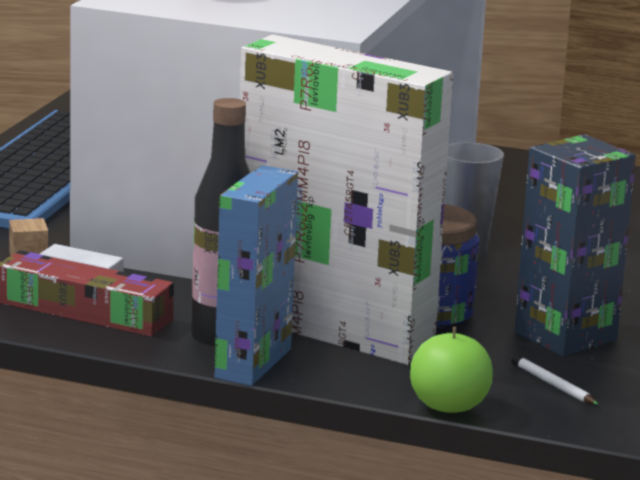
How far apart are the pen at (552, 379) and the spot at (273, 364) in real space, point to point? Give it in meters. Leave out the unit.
0.26
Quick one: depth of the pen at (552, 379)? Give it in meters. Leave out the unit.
2.03
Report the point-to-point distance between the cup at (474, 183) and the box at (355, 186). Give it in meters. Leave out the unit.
0.28
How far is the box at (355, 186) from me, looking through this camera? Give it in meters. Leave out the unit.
2.04
